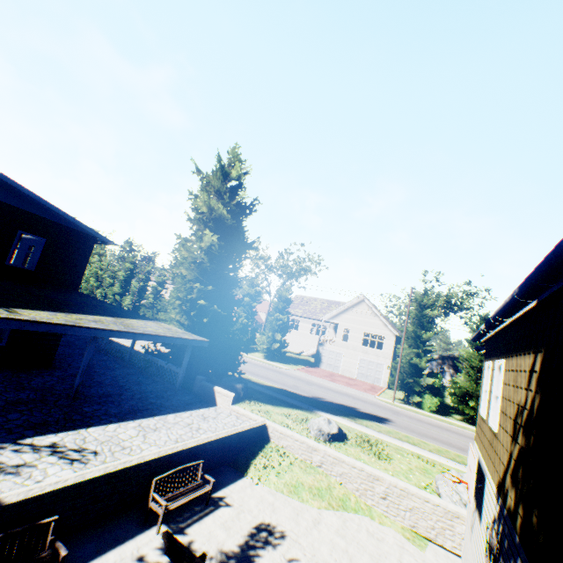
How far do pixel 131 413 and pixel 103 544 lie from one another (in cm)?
524

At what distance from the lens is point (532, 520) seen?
11.6ft

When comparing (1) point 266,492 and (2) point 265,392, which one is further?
(2) point 265,392

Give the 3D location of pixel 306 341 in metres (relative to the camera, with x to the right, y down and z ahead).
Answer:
(4.21, 10.11, 47.22)

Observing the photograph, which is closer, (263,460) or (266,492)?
(266,492)

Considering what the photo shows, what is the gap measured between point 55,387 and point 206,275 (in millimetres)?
8642

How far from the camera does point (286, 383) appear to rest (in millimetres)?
25234

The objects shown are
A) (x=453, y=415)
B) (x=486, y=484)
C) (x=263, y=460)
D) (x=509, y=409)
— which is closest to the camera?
(x=509, y=409)

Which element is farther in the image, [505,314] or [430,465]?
[430,465]

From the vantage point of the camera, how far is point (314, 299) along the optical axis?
53.4 meters

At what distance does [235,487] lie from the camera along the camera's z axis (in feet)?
31.5

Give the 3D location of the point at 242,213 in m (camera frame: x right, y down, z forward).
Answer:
(-2.49, -4.33, 17.88)

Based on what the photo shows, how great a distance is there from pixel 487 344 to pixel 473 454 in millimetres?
3814

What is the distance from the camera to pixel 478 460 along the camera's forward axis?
8.14 m

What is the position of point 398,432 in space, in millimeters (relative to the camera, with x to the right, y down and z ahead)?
(7201, 9320, 17391)

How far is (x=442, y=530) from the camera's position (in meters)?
9.09

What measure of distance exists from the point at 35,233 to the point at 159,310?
42048mm

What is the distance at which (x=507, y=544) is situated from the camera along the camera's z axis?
4426 millimetres

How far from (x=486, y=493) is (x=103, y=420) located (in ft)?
37.9

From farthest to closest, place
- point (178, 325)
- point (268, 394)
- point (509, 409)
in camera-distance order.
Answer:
point (268, 394)
point (178, 325)
point (509, 409)

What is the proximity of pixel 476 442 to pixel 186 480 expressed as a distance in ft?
29.6

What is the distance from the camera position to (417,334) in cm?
2984

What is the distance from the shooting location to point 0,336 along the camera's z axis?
1756cm
